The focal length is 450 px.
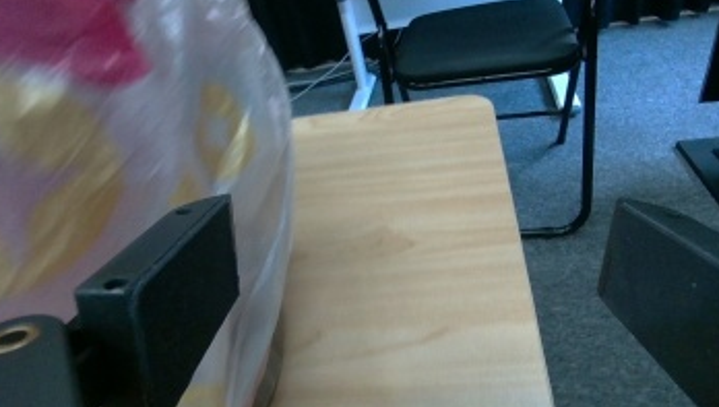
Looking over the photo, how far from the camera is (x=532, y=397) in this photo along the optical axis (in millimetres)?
185

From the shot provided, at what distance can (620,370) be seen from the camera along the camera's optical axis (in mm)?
773

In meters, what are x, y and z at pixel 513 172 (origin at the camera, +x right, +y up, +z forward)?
(0.433, 0.087, 1.250)

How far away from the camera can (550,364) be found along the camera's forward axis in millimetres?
810

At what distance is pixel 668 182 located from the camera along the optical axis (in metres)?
1.09

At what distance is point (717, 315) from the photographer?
6.6 centimetres

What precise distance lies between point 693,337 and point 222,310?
8.4 cm

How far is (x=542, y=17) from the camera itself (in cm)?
95.8

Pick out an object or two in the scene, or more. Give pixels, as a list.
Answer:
- bag (89, 139)

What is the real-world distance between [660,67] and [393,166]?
1628 mm

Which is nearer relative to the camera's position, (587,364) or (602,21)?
(587,364)

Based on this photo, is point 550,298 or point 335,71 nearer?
point 550,298

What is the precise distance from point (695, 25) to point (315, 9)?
5.101ft

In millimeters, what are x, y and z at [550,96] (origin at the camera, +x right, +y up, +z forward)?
(656, 369, 1515)

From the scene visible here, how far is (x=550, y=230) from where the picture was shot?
3.399 ft

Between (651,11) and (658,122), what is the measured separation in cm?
82.9

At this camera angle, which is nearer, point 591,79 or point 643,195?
point 591,79

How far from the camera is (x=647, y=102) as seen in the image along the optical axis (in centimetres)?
137.4
